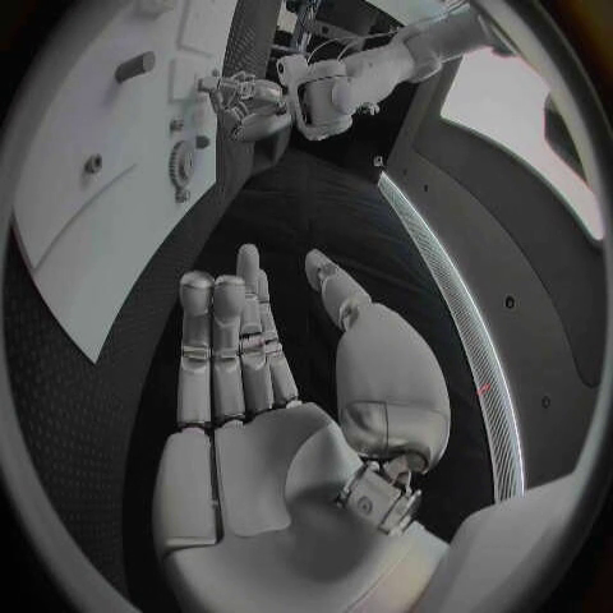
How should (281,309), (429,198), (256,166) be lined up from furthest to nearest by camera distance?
(429,198) → (256,166) → (281,309)

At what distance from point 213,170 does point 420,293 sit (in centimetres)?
132.7

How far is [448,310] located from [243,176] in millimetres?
1546

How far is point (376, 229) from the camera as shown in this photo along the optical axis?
134.4cm

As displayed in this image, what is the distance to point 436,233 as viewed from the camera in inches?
48.67

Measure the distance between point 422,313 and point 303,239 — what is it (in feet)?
2.86

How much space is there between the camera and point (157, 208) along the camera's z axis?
17.4 cm

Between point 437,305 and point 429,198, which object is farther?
point 429,198

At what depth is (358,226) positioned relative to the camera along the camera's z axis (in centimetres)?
128.0

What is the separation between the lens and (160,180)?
162mm

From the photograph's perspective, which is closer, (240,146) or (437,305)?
(240,146)

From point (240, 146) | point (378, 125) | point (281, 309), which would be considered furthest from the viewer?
point (378, 125)

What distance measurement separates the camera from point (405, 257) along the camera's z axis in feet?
4.12

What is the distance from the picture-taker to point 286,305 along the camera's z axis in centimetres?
78.2

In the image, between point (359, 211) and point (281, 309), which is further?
point (359, 211)

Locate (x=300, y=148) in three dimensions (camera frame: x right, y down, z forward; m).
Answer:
(-0.006, -1.685, 1.958)

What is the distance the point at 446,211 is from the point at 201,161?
1754 mm

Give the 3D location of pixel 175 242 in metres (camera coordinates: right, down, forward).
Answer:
(-0.225, -0.092, 0.254)

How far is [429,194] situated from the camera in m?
1.28

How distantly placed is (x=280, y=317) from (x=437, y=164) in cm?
185.7

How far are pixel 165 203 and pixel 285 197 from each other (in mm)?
1190

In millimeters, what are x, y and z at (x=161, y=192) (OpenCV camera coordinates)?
(-192, -125, 172)

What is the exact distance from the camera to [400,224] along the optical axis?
1584 millimetres
